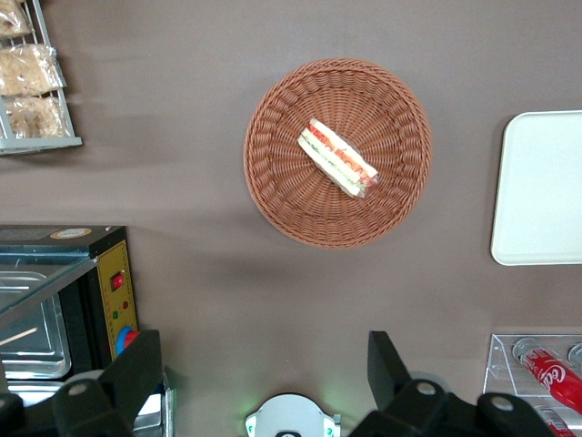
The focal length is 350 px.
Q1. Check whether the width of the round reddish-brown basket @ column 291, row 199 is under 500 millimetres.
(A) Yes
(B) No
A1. A

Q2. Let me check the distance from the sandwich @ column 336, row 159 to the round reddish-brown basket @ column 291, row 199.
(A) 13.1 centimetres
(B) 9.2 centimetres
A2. A

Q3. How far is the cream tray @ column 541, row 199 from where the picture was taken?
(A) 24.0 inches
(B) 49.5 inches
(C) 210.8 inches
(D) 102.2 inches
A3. A

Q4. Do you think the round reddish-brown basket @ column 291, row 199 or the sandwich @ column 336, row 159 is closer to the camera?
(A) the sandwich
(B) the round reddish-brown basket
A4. A

